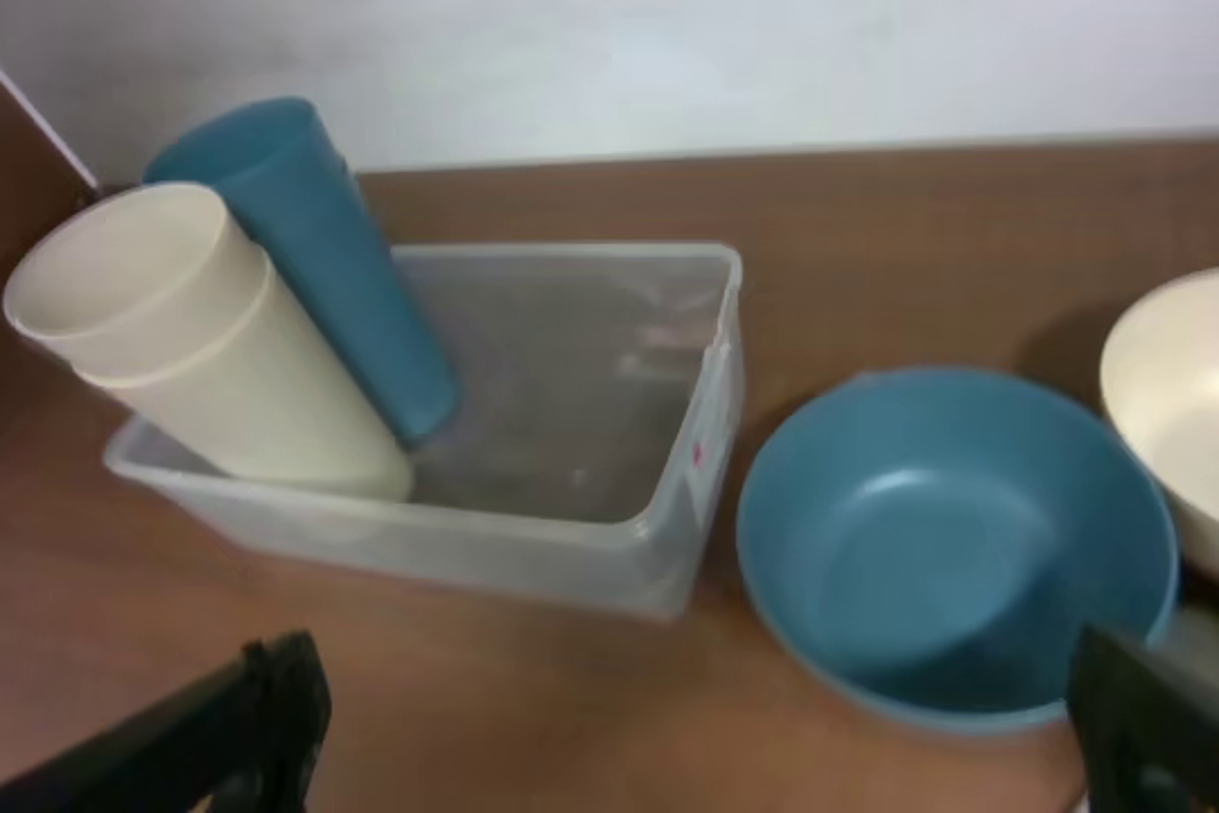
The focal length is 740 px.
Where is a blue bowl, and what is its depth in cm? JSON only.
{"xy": [958, 531], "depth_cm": 36.1}
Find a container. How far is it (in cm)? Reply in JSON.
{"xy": [572, 470], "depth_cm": 44.5}
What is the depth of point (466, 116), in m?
0.70
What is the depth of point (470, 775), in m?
0.34
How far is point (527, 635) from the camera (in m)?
0.38
